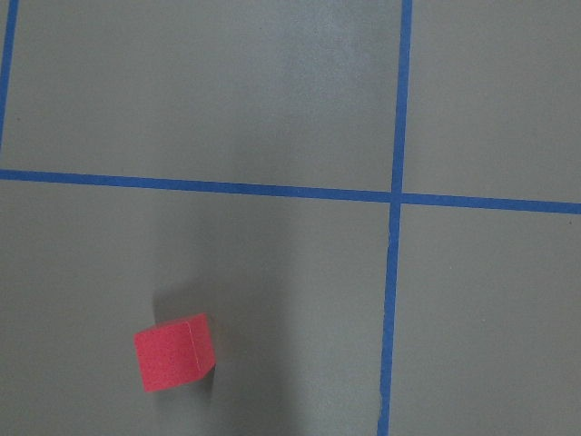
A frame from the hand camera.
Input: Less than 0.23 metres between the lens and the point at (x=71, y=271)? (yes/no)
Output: No
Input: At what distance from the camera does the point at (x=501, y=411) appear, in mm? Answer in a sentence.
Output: From the viewpoint of this photo, the point at (x=501, y=411) is 387 millimetres away.
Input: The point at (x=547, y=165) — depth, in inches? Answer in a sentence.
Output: The z-distance from the camera to the point at (x=547, y=165) is 15.5 inches.
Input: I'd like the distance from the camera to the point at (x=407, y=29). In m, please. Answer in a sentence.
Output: Measured from the camera, the point at (x=407, y=29) is 0.408 metres away.
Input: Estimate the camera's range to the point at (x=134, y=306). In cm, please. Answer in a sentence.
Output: Seen from the camera, the point at (x=134, y=306) lies at a depth of 41.0 centimetres.
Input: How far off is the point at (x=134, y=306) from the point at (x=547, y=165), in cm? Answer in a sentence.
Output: The vector from the point at (x=547, y=165) to the point at (x=134, y=306) has a length of 41.8 centimetres.
